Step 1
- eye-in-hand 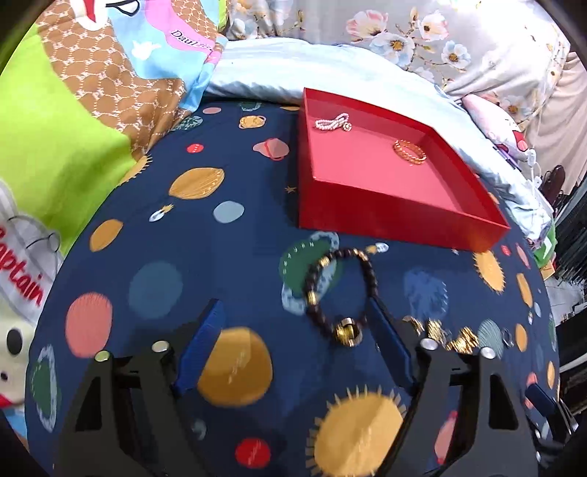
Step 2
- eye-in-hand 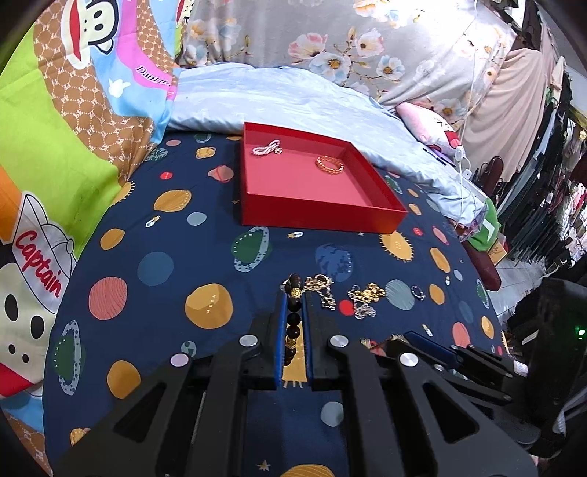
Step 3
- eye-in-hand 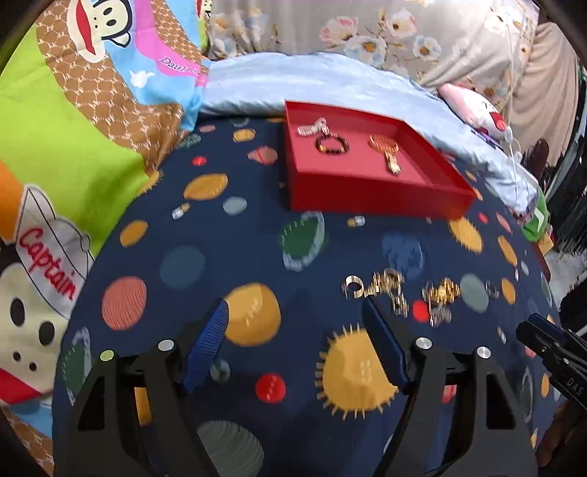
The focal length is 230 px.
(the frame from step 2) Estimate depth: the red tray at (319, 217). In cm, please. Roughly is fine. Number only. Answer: 29
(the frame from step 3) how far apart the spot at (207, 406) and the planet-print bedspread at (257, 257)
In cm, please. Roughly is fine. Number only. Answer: 12
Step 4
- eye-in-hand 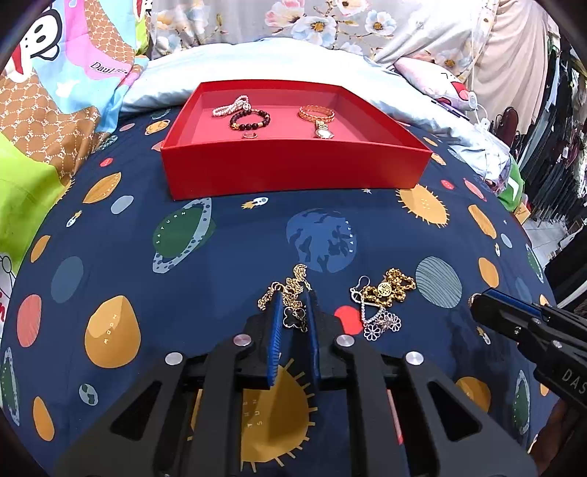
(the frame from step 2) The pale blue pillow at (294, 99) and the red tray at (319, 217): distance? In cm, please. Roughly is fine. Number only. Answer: 59
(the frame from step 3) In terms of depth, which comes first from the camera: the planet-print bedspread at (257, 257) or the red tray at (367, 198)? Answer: planet-print bedspread
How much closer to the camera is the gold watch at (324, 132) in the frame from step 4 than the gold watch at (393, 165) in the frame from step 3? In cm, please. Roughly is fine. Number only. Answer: 5
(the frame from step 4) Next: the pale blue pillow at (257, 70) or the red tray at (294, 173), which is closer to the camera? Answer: red tray
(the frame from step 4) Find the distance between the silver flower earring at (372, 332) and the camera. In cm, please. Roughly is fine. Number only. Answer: 12
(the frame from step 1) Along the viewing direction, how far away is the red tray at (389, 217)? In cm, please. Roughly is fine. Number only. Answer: 16
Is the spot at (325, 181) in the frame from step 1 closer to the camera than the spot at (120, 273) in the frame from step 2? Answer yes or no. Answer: yes
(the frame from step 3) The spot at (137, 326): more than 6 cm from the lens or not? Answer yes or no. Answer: yes
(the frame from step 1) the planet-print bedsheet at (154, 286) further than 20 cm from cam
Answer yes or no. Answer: no
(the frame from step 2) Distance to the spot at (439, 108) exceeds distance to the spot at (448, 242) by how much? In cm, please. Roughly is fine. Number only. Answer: 61
